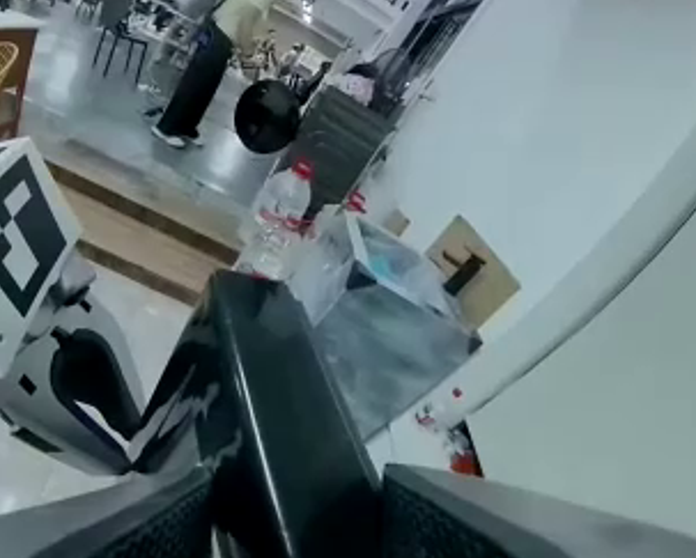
When the surface at (458, 343) and the surface at (384, 150) are compared by distance to the camera, the closer is the surface at (458, 343).
The camera sees the surface at (377, 334) at a depth of 1.05 m.
A straight line from the surface at (465, 40) to the surface at (118, 251) would be 3.01 m long.
Between the surface at (118, 251) and the surface at (292, 203), the one more in the foreground is the surface at (118, 251).
The camera sees the surface at (246, 210) at a depth of 2.22 m.
The z-distance from the camera to the surface at (465, 40) is 2.59 m.
Straight-line distance, the surface at (246, 210) to the surface at (377, 334): 1.53 m.
